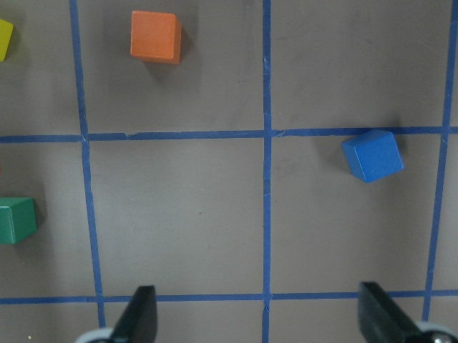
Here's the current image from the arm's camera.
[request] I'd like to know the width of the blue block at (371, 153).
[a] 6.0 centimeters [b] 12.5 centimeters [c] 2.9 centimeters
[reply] [a]
